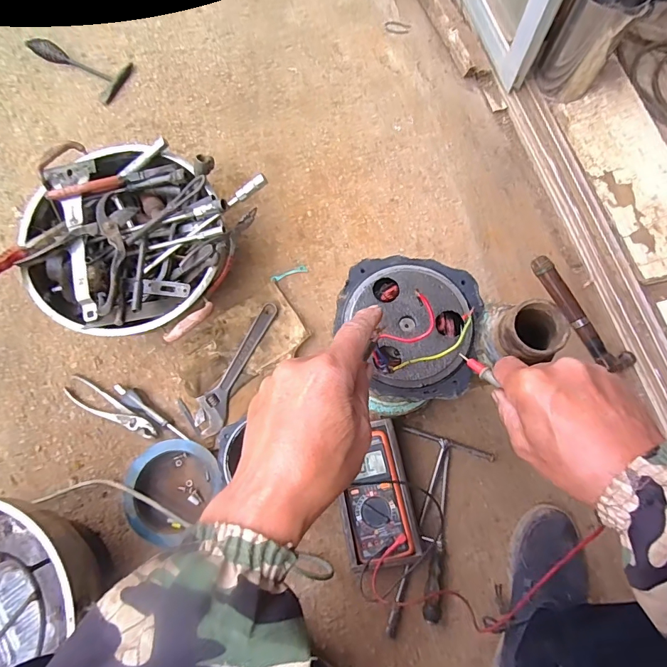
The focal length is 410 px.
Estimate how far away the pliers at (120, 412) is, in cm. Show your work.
Edge pixels: (72, 378), (158, 436)
Physical size across the line of sight ~ 18.0 cm
Size in pixels = sqrt((158 - 72)**2 + (436 - 378)**2) = 104 px
Distance = focal length * physical size / size in pixels = 410 * 18.0 / 104 = 71.0 cm
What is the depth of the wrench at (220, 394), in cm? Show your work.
Edge pixels: (267, 303), (203, 439)
Physical size across the line of sight ~ 25.9 cm
Size in pixels = sqrt((267 - 203)**2 + (439 - 303)**2) = 150 px
Distance = focal length * physical size / size in pixels = 410 * 25.9 / 150 = 70.8 cm
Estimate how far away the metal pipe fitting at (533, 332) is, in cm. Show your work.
Edge pixels: (496, 332), (571, 332)
Physical size across the line of sight ~ 6.5 cm
Size in pixels = 571 - 496 = 75 px
Distance = focal length * physical size / size in pixels = 410 * 6.5 / 75 = 35.5 cm
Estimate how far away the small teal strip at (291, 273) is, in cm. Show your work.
Edge pixels: (270, 280), (307, 268)
Physical size across the line of sight ~ 7.1 cm
Size in pixels = sqrt((307 - 270)**2 + (280 - 268)**2) = 39 px
Distance = focal length * physical size / size in pixels = 410 * 7.1 / 39 = 74.6 cm
